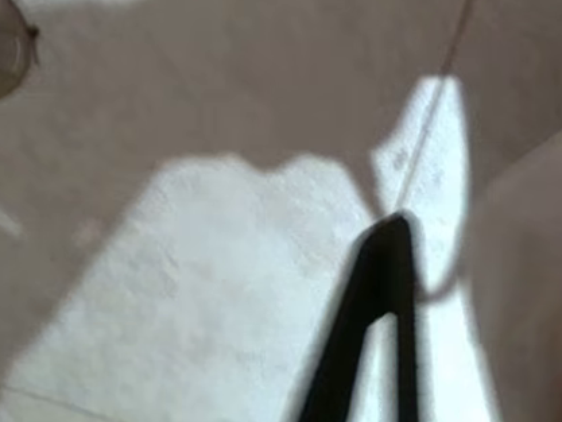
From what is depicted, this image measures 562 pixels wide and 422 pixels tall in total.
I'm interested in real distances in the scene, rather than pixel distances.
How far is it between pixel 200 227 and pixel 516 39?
0.622 feet

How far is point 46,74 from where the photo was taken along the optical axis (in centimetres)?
47.5

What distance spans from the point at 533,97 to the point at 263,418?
0.760ft

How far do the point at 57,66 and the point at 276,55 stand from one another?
0.11 metres

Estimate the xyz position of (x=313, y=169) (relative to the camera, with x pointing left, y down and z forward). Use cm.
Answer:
(-1.8, -2.1, 45.5)

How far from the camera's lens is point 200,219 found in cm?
47.6

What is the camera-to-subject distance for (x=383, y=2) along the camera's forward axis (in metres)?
0.42

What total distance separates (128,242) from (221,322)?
2.58 inches

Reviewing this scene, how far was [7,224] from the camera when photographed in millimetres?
504

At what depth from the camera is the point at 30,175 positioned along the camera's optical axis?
0.49 metres

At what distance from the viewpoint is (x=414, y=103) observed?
43.2 centimetres

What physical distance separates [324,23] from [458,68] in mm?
68

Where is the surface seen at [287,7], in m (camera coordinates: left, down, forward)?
(-0.005, -0.098, 0.436)

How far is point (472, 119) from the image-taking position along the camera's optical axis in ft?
1.40

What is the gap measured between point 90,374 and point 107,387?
1.2cm

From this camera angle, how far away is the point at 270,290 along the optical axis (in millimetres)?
478

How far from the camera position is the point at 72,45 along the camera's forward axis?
1.536ft

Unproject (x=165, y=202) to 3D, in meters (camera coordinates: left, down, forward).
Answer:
(0.059, -0.004, 0.479)
